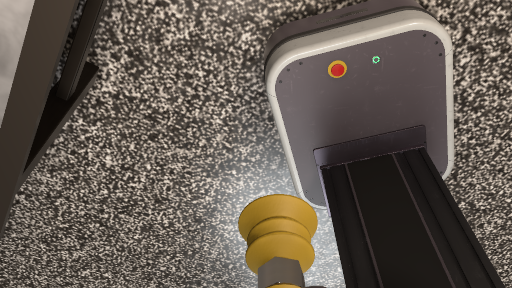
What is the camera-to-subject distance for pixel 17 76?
1.573 ft

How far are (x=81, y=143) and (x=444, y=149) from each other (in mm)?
1197

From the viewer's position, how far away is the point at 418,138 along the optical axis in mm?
1188

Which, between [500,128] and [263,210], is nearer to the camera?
[263,210]

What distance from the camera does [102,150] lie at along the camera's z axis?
152.2 cm

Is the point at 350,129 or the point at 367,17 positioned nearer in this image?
the point at 367,17

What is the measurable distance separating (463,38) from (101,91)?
115.3cm

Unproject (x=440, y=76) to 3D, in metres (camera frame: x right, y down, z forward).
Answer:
(0.474, -0.173, 1.088)

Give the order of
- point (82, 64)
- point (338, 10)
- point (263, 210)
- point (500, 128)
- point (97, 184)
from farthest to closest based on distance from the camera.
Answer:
1. point (97, 184)
2. point (500, 128)
3. point (338, 10)
4. point (82, 64)
5. point (263, 210)

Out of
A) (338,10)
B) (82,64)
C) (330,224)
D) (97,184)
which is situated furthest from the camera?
(330,224)

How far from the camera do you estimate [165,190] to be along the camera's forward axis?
1.63 metres

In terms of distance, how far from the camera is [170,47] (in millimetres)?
1305

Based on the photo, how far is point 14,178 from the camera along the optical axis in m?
0.56

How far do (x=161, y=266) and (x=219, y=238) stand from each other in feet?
1.05

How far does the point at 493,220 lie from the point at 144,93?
4.772 ft

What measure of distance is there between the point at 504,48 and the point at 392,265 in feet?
2.74

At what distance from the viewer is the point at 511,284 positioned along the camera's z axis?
1.96m

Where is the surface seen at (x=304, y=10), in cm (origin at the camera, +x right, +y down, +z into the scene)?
(14.2, -39.1, 124.2)

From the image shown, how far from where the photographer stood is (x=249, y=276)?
1.92m

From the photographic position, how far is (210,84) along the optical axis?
1376 mm

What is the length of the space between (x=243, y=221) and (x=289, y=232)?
1.8cm

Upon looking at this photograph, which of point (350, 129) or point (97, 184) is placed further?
point (97, 184)

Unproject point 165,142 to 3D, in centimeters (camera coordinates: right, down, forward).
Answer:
(-32.1, -0.5, 150.3)
